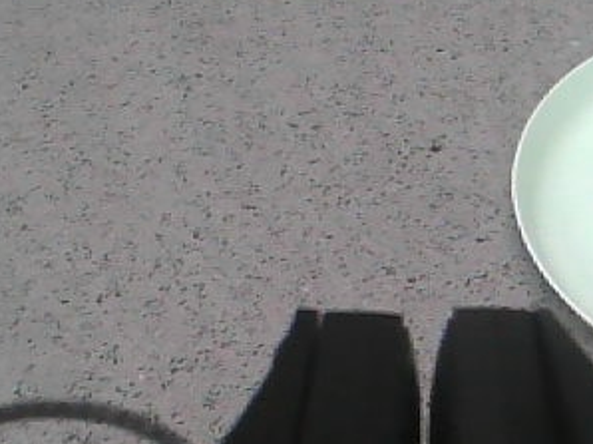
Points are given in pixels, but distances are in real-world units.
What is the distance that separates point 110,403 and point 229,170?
114mm

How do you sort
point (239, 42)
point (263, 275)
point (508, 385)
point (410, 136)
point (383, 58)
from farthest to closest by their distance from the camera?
point (239, 42) → point (383, 58) → point (410, 136) → point (263, 275) → point (508, 385)

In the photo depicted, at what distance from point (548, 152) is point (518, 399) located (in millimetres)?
301

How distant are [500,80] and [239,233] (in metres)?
0.137

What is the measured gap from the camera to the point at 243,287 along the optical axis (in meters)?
0.389

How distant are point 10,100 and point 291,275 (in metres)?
0.193

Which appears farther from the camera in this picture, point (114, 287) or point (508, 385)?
point (114, 287)

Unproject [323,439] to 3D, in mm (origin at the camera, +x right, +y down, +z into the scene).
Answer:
(3, 20, 92)

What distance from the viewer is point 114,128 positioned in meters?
0.467

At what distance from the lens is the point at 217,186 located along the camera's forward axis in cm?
42.8

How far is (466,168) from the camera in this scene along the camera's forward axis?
0.404 meters

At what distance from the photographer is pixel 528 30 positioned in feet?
1.485

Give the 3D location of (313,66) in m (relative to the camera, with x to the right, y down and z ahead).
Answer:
(0.008, -0.075, 0.468)

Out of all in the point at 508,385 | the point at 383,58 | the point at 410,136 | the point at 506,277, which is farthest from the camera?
the point at 383,58

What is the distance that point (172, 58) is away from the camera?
49.3 centimetres

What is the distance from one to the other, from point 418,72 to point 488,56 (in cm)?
3.4

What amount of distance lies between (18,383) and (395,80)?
0.664 ft

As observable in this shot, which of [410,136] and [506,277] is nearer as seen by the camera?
[506,277]

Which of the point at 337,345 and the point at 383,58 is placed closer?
the point at 337,345

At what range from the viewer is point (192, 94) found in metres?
0.472

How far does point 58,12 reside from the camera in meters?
0.540

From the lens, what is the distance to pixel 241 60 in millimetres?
481

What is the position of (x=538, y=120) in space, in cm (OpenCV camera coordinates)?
(9.8, -4.1, 38.7)
